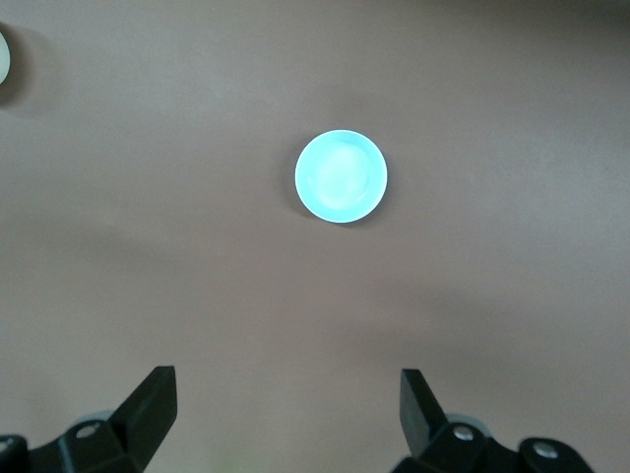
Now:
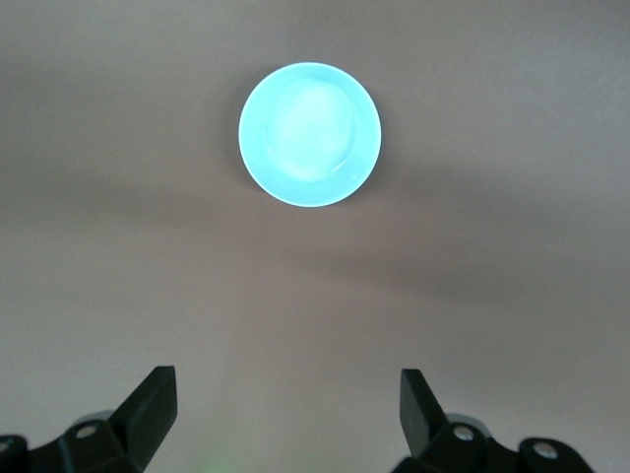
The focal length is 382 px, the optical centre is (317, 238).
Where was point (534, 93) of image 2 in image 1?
[489, 156]
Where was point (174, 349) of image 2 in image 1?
[223, 340]
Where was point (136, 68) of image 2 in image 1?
[230, 131]
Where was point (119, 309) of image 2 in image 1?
[187, 303]
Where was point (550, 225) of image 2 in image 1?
[511, 249]
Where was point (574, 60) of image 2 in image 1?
[513, 137]
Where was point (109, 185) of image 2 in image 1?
[198, 207]
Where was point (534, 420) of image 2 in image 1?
[517, 425]
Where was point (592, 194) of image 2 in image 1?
[538, 227]
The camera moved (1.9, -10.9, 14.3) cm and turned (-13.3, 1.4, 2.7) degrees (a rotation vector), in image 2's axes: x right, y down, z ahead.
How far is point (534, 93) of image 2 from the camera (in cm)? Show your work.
In image 1: (489, 156)
Lens distortion: small
Without the rotation = (489, 156) rotated by (13.3, -1.4, -2.7) degrees = (485, 49)
Parallax in x = 485 - 534 = -49 px
Pixels from centre = 485 - 317 = 168 px
Depth = (focal length * move right - pixels from centre * move ahead) / parallax = (382 * 1.9 - 168 * 14.3) / (-49) = (725.8 - 2402.4) / (-49) = -1676.6 / (-49) = 34.2 cm
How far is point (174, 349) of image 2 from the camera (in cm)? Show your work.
In image 1: (223, 340)
Lens distortion: small
Without the rotation = (223, 340) rotated by (13.3, -1.4, -2.7) degrees = (219, 254)
Parallax in y = 254 - 349 = -95 px
Pixels from centre = 254 - 238 = 16 px
Depth = (focal length * move down - pixels from centre * move ahead) / parallax = (382 * (-10.9) - 16 * 14.3) / (-95) = (-4163.8 - 228.8) / (-95) = -4392.6 / (-95) = 46.2 cm
